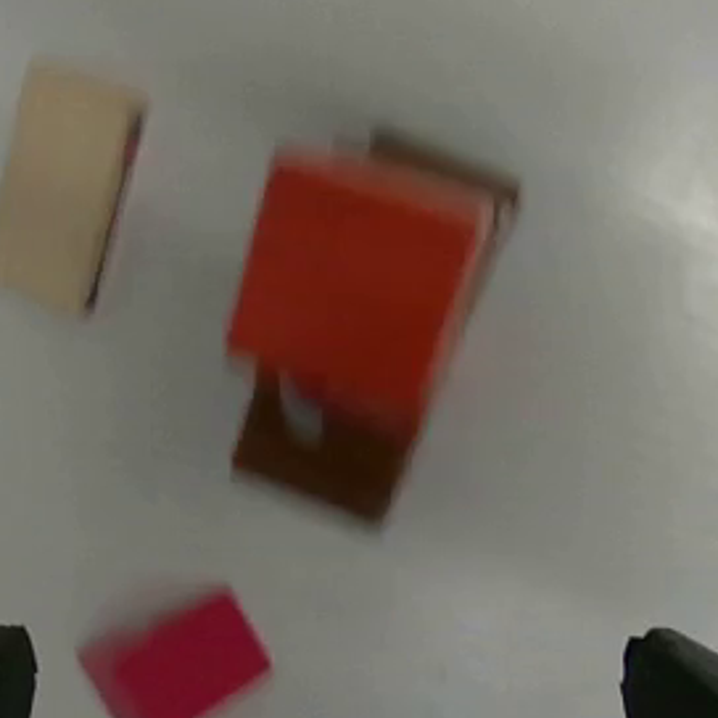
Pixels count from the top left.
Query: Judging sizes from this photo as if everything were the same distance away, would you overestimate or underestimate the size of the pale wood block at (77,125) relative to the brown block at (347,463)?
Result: underestimate
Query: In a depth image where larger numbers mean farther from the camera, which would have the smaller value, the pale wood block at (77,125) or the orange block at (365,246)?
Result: the orange block
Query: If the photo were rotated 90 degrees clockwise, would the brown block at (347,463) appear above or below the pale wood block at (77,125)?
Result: below
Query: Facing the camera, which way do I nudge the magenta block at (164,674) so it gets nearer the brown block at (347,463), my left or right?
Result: left
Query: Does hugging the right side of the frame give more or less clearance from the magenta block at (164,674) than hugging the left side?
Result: more
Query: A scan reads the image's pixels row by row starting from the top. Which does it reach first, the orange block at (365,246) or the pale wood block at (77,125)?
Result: the pale wood block
